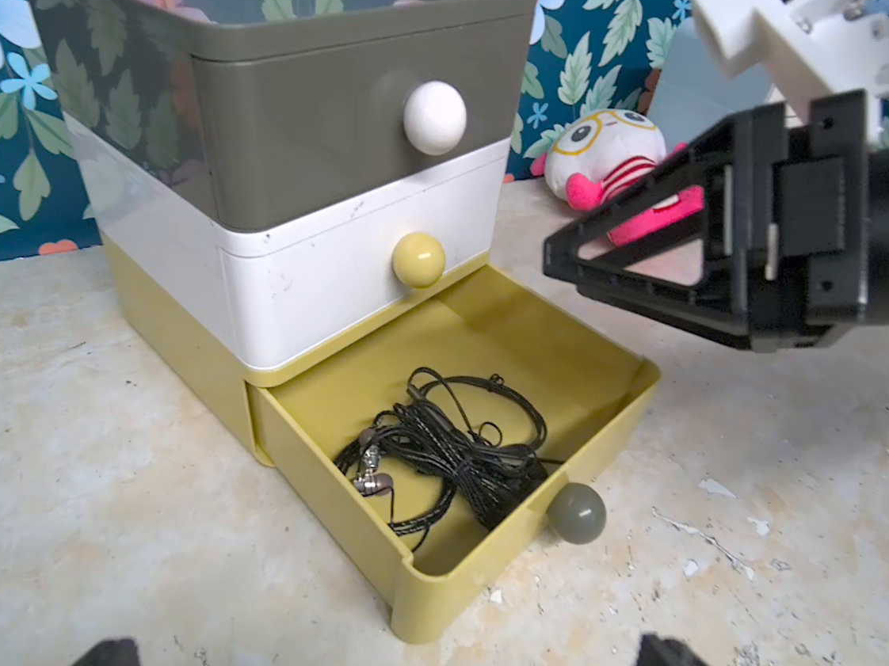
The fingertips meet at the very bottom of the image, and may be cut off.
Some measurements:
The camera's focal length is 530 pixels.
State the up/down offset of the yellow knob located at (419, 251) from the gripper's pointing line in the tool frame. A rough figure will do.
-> up: 0.01 meters
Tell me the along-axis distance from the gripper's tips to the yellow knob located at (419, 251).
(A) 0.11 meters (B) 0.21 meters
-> B
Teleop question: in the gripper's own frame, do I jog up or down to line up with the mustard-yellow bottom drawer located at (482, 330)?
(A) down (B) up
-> A
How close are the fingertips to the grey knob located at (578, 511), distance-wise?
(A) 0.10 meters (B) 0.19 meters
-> B
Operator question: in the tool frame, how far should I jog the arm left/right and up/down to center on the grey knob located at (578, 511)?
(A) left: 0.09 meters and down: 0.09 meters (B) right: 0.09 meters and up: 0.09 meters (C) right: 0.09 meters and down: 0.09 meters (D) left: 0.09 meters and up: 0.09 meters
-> C
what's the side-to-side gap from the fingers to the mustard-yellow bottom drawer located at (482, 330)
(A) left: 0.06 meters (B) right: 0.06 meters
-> B
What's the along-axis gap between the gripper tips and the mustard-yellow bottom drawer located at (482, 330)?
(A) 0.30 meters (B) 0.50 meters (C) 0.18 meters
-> A
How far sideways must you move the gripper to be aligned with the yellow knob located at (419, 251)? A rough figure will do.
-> right: 0.01 meters
